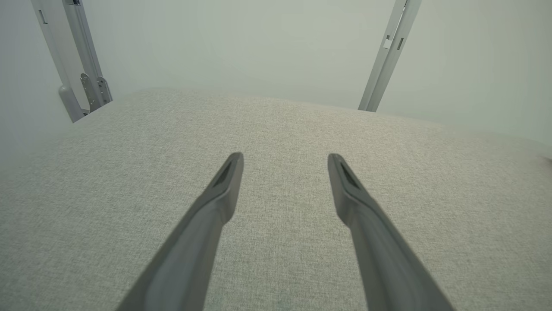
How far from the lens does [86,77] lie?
0.751 metres

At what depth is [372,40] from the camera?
2.114ft

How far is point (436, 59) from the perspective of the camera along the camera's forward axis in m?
0.664

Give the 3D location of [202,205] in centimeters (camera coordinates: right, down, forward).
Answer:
(-2.7, 2.0, 7.3)

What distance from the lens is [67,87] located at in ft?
2.183

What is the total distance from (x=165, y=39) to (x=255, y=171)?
2.220 feet

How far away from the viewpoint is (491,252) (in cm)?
19.9

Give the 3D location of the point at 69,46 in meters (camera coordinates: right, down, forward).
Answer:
(-0.731, -0.355, 0.687)

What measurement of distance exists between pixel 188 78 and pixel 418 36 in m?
0.771

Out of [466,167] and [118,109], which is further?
[118,109]

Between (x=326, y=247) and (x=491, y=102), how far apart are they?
3.076 feet

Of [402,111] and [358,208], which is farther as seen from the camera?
[402,111]

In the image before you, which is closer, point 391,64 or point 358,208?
point 358,208

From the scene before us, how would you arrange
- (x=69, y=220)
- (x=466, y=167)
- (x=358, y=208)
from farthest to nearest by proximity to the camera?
1. (x=466, y=167)
2. (x=69, y=220)
3. (x=358, y=208)

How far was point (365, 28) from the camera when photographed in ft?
2.056

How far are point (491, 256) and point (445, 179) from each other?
10.7 centimetres

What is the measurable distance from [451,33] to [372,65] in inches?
9.54

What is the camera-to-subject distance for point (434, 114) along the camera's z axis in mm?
767

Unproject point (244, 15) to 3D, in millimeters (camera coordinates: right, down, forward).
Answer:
(-99, -404, 629)

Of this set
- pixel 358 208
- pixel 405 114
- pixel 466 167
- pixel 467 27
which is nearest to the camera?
pixel 358 208

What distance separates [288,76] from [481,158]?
0.557m

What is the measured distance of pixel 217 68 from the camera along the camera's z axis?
2.377 feet

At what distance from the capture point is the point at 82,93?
0.768 m
